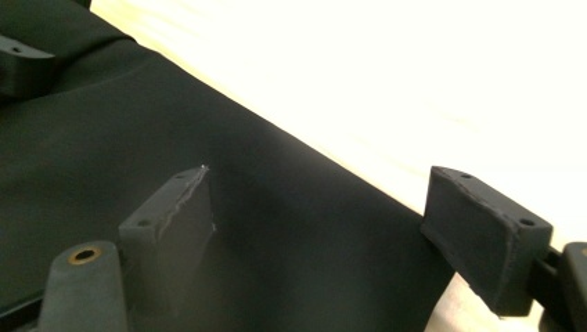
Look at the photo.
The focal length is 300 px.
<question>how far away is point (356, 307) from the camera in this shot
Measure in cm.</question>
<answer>8.9 centimeters</answer>
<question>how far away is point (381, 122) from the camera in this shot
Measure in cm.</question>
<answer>14.7 centimeters</answer>
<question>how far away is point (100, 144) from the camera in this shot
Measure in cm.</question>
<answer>14.0 centimeters</answer>
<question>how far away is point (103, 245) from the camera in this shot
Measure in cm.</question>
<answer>6.3 centimeters</answer>
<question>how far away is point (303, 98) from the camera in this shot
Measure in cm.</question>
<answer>15.9 centimeters</answer>
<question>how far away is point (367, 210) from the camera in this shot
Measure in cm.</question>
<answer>10.2 centimeters</answer>
